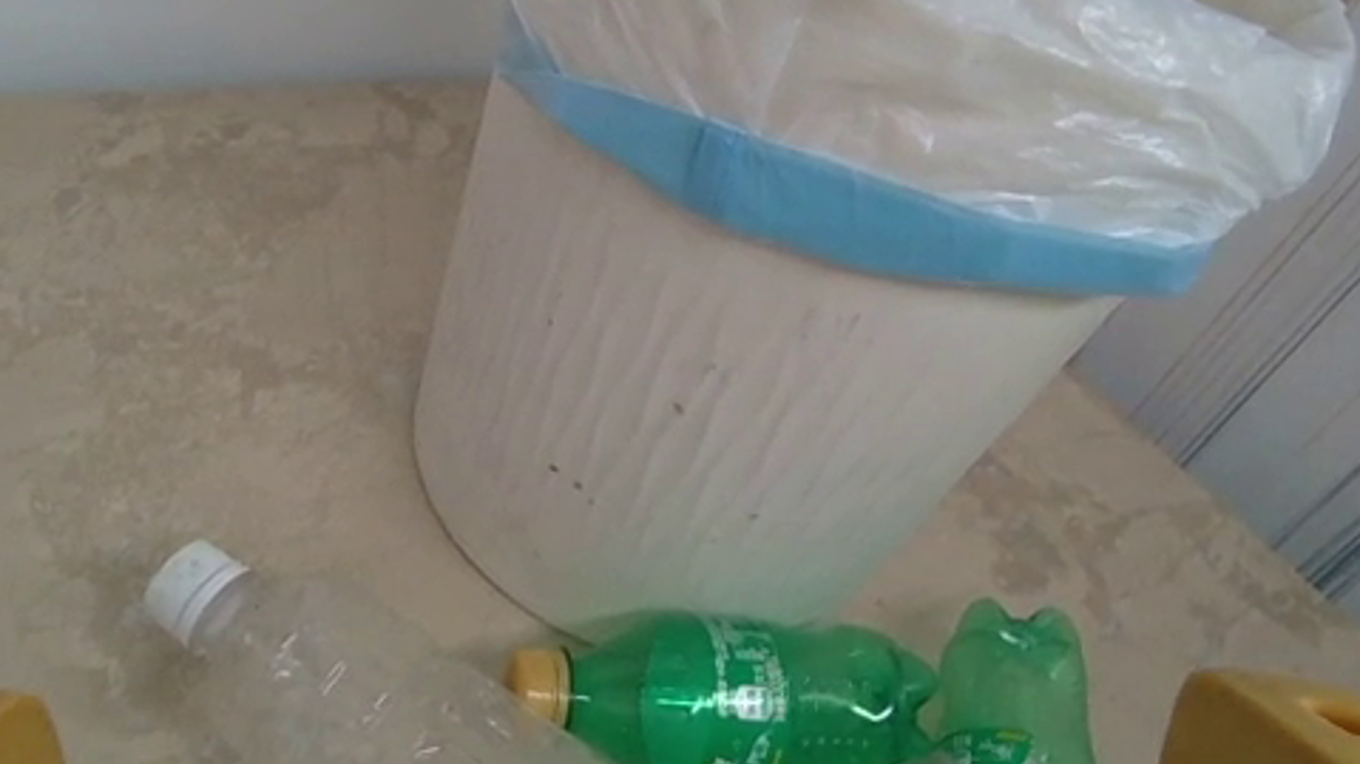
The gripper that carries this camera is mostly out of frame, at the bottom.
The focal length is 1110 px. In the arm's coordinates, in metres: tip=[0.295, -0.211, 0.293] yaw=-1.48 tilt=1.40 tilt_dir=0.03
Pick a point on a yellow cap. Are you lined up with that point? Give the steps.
Yellow cap: at (540, 685)
Going straight down, the gripper lands: below the image
Offset right in the image ≈ 0.057 m
Offset up in the image ≈ 0.172 m
Image right, in the arm's axes = (cos(yaw), sin(yaw)) = (cos(-1.48), sin(-1.48)) = (0.091, -0.996)
Image up, in the arm's axes = (-sin(yaw), cos(yaw)) = (0.996, 0.091)
Move = offset right * image right + offset up * image up = 0.057 * (0.091, -0.996) + 0.172 * (0.996, 0.091) = (0.176, -0.041) m
Target = tip + move = (0.295, -0.211) + (0.176, -0.041) = (0.471, -0.252) m
Length of the move = sqrt(0.176^2 + (-0.041)^2) = 0.181 m
Lined up (within 0.02 m)? 0.181 >= 0.02, so no
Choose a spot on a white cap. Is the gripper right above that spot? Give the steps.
White cap: at (194, 589)
Going straight down, the gripper lands: below the image
Offset right in the image ≈ -0.061 m
Offset up in the image ≈ 0.181 m
Image right, in the arm's axes = (cos(yaw), sin(yaw)) = (cos(-1.48), sin(-1.48)) = (0.091, -0.996)
Image up, in the arm's axes = (-sin(yaw), cos(yaw)) = (0.996, 0.091)
Move = offset right * image right + offset up * image up = -0.061 * (0.091, -0.996) + 0.181 * (0.996, 0.091) = (0.175, 0.077) m
Target = tip + move = (0.295, -0.211) + (0.175, 0.077) = (0.470, -0.134) m
Length of the move = sqrt(0.175^2 + 0.077^2) = 0.191 m
Lined up (within 0.02 m)? 0.191 >= 0.02, so no
